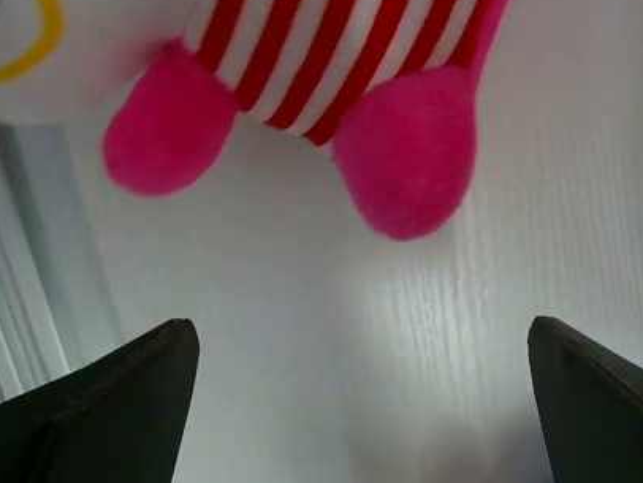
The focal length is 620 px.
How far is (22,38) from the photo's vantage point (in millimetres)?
140

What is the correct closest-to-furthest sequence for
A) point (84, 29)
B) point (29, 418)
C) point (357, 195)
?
point (29, 418)
point (84, 29)
point (357, 195)

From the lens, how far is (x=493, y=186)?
214 millimetres

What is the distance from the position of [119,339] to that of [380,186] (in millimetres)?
127

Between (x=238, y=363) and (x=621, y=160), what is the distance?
0.512ft

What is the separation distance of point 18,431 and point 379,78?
0.365ft

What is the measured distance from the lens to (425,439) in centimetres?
23.9

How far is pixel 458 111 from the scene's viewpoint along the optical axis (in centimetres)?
15.7

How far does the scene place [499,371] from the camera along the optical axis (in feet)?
0.759

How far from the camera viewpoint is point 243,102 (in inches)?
6.38

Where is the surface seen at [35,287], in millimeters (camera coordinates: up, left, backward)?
(-17, 107, -237)

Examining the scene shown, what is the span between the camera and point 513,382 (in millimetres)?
232

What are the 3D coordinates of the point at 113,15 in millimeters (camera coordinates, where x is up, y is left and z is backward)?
(50, 46, -140)

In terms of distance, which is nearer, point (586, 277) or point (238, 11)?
point (238, 11)

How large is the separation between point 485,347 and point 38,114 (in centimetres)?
16.6

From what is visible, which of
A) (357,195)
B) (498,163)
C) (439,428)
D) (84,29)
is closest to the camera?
(84,29)

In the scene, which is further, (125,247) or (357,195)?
(125,247)

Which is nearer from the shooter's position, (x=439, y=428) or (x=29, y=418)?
(x=29, y=418)

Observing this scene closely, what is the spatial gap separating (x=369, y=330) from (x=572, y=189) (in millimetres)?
88

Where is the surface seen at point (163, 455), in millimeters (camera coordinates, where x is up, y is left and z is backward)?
(-44, 32, -127)

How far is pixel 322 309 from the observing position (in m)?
0.226

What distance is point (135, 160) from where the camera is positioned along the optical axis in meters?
0.158

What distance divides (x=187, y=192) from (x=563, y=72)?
0.440 feet
